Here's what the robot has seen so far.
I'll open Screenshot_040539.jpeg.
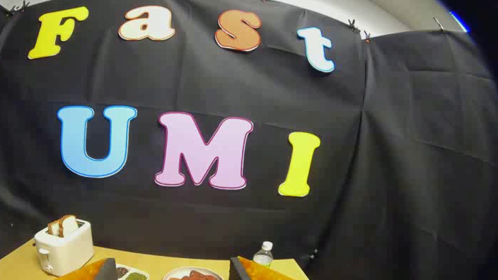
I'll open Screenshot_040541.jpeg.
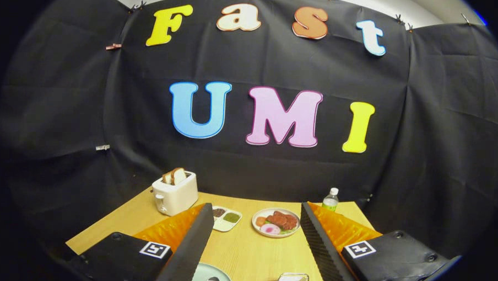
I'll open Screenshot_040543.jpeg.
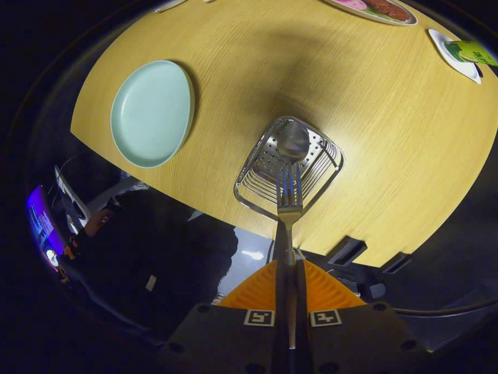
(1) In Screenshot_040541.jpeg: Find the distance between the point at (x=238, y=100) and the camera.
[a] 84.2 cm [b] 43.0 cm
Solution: a
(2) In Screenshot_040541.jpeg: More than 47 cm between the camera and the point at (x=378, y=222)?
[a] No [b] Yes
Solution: b
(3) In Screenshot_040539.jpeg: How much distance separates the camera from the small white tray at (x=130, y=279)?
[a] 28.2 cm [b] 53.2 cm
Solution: b
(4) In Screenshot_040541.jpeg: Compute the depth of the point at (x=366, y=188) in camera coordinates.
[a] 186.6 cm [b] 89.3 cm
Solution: b
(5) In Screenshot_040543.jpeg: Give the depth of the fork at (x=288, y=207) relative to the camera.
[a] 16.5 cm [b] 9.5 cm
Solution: a
